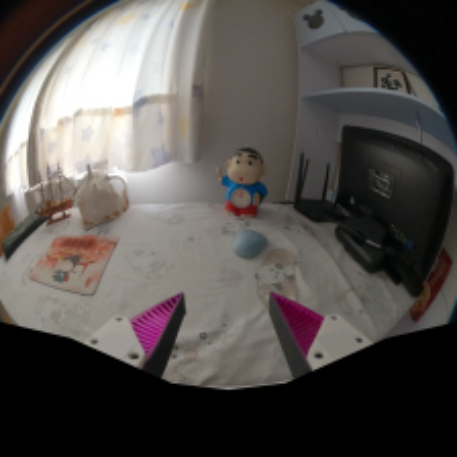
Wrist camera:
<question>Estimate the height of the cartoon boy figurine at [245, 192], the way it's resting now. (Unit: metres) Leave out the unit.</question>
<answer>0.200</answer>
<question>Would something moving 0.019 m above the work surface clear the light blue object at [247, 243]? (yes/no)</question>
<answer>no</answer>
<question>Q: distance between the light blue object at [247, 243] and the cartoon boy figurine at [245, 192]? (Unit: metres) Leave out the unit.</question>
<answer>0.201</answer>
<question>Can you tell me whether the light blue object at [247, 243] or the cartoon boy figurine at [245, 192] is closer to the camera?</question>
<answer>light blue object</answer>
